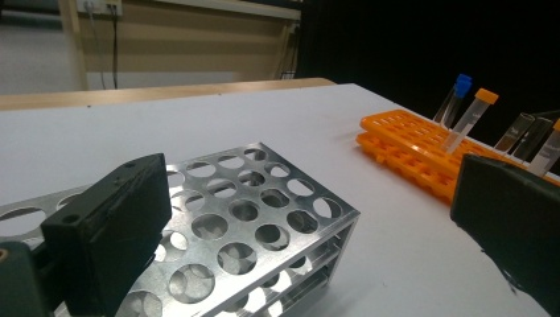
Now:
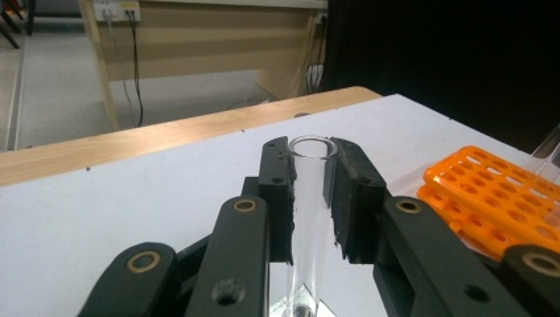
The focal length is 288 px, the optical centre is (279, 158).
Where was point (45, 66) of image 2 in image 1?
[13, 58]
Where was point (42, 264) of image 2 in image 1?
[61, 155]
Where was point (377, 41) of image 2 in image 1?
[343, 50]
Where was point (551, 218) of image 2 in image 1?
[444, 147]
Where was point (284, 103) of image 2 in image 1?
[256, 84]
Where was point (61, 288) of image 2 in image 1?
[78, 168]
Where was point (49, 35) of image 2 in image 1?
[17, 28]
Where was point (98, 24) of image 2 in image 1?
[79, 15]
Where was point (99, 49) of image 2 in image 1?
[79, 39]
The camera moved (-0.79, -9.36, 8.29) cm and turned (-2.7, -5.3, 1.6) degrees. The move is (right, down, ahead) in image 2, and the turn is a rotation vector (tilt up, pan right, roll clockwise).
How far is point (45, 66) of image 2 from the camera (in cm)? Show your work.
In image 1: (13, 58)
Lens distortion: small
With the camera's turn undone = (13, 58) rotated by (2.7, 5.3, -1.6) degrees = (52, 58)
Parallax in y = 58 - 66 = -8 px, too small to triangulate
Depth ≈ 229.4 cm
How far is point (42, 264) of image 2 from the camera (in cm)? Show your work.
In image 1: (61, 155)
Lens distortion: small
With the camera's turn undone = (61, 155) rotated by (2.7, 5.3, -1.6) degrees = (100, 147)
Parallax in y = 147 - 264 = -117 px
Pixels from centre = 147 - 158 = -11 px
Depth = (focal length × move down - pixels from centre × move ahead) / parallax = (288 × (-9.36) - (-11) × 8.29) / (-117) = (-2695.68 - (-91.19)) / (-117) = -2604.49 / (-117) = 22.3 cm
